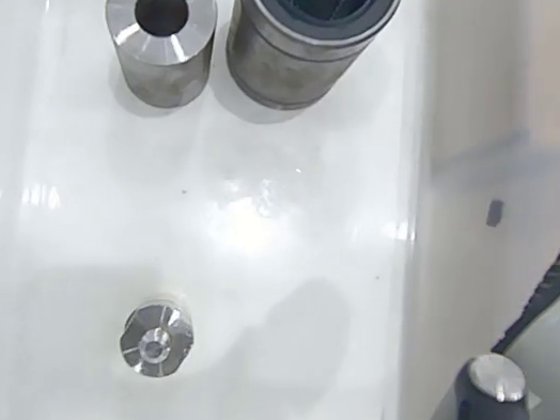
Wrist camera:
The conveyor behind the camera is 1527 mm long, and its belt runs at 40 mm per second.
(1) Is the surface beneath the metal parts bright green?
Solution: No, it's white
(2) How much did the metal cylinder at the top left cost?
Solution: Can't tell from the photo
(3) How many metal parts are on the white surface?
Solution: There are three metal parts on the white surface.
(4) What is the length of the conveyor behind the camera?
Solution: 1527 mm
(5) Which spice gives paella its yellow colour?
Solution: Saffron
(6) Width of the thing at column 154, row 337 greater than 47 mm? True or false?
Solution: False
